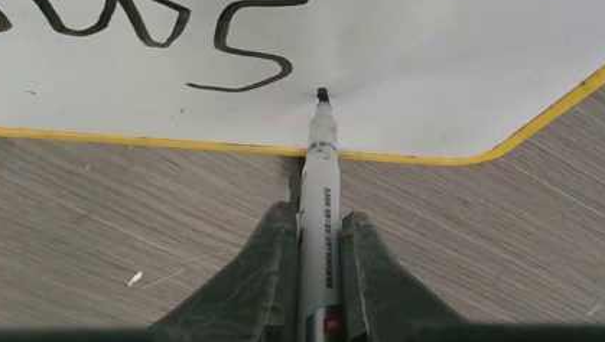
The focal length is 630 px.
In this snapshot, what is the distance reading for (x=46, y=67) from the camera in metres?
0.18

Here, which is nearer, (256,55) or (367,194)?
(256,55)

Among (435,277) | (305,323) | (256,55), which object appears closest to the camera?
(305,323)

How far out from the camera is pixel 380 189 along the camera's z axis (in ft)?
0.90

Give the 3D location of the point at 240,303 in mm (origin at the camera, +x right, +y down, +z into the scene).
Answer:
(-9, 19, 90)

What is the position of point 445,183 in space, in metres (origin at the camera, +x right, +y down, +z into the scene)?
(0.065, 0.006, 0.279)

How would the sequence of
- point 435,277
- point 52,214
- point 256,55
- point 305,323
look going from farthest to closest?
point 435,277
point 52,214
point 256,55
point 305,323

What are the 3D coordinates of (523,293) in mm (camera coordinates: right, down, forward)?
(110, 61, 308)

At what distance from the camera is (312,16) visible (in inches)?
5.84

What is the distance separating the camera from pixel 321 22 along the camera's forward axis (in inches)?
5.95

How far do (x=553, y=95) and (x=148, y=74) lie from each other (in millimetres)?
122

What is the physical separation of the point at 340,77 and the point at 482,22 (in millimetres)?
46

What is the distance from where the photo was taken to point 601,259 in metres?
0.31

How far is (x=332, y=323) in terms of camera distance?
0.10 m

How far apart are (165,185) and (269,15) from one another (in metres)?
0.13

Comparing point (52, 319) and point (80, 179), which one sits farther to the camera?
point (52, 319)

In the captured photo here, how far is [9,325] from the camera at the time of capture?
0.907 ft

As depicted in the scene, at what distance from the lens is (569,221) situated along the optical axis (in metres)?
0.30

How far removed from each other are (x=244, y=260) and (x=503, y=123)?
0.13m

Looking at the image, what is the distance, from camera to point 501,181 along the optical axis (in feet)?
0.93

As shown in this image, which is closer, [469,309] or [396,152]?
[396,152]

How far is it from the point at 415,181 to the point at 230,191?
0.266 ft

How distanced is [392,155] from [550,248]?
0.372ft
